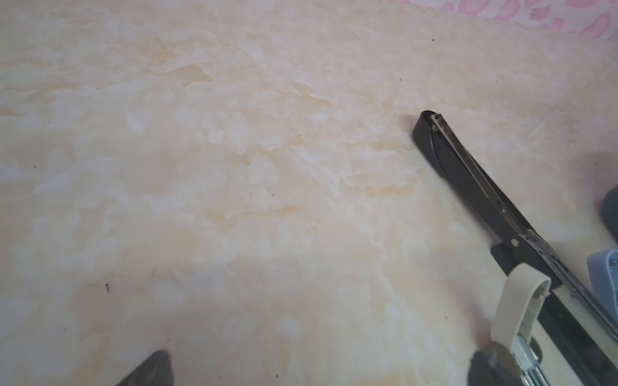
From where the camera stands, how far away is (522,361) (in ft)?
0.67

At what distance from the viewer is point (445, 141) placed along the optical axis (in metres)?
0.30

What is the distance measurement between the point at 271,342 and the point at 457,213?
200 mm

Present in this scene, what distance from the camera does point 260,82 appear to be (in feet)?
1.08

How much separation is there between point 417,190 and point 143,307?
0.24m

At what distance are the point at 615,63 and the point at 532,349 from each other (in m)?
0.62

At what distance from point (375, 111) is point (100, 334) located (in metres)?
0.30

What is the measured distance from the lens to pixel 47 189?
22.4cm

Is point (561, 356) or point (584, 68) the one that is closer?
point (561, 356)

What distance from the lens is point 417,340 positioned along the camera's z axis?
0.22 meters

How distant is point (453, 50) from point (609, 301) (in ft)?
1.14

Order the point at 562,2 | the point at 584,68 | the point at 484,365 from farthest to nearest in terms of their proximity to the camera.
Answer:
the point at 562,2 > the point at 584,68 > the point at 484,365

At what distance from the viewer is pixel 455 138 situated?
298 millimetres

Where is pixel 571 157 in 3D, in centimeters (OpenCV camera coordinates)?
(32.2, -4.0, 37.0)

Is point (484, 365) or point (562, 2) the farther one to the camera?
point (562, 2)

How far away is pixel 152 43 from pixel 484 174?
13.88 inches

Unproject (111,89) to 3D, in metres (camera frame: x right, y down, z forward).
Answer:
(-0.177, -0.087, 0.283)

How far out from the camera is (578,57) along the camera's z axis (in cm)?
53.0

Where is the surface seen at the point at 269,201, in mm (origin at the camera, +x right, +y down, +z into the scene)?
(-32, 7, 254)

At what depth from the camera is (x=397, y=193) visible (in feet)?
0.94

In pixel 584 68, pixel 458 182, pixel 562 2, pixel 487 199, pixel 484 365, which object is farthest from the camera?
pixel 562 2

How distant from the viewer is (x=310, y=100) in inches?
12.93

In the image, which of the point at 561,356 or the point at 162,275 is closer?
the point at 162,275
